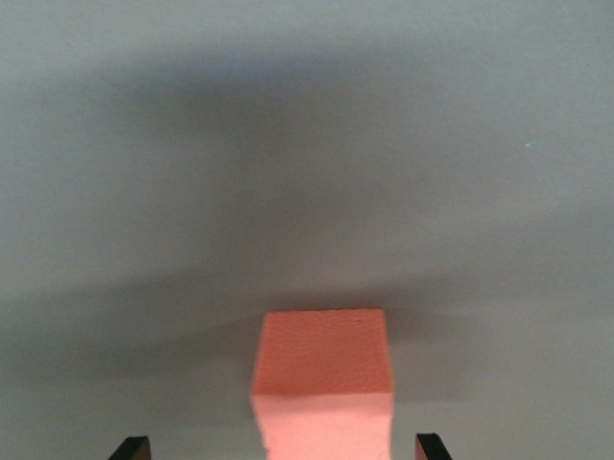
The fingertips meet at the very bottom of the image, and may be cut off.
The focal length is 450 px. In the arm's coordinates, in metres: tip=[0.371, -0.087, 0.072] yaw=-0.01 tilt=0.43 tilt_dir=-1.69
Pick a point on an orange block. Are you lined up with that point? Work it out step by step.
Orange block: pixel (323, 388)
Going straight down, the gripper lands at: (300, 301)
Error right in the image ≈ 0.014 m
Error up in the image ≈ -0.005 m
Image right, in the arm's axes = (cos(yaw), sin(yaw)) = (cos(-0.01), sin(-0.01)) = (1.000, -0.010)
Image up, in the arm's axes = (-sin(yaw), cos(yaw)) = (0.010, 1.000)
Move = error right · image right + error up · image up = 0.014 · (1.000, -0.010) + (-0.005) · (0.010, 1.000) = (0.014, -0.005) m
New position = tip + move = (0.371, -0.087) + (0.014, -0.005) = (0.385, -0.092) m
Distance to move = √(0.014² + (-0.005)²) = 0.015 m
Lined up (within 0.02 m)? 0.015 < 0.02, so yes
